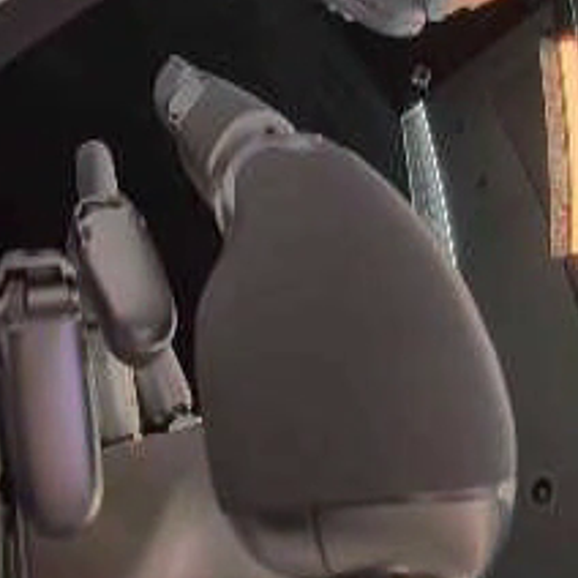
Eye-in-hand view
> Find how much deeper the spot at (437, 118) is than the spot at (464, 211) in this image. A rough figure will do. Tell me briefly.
37 cm.
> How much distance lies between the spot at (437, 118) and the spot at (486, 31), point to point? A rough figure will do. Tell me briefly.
About 63 cm apart.
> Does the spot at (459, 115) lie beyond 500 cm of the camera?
no
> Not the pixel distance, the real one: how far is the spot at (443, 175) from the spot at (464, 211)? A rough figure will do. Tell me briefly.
Looks like 29 cm.
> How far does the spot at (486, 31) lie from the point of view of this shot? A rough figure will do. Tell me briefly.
214 cm or so.
